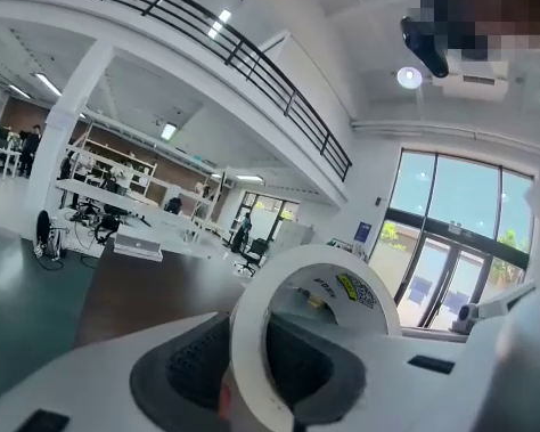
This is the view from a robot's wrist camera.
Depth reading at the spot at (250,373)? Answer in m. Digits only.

0.06

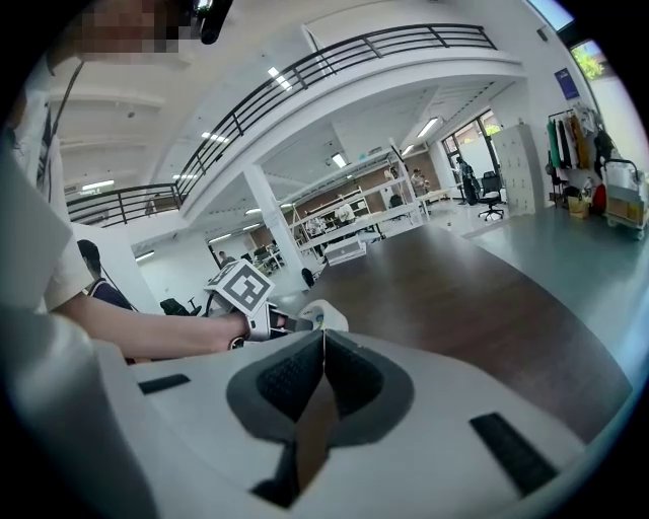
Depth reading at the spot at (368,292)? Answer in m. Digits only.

0.58

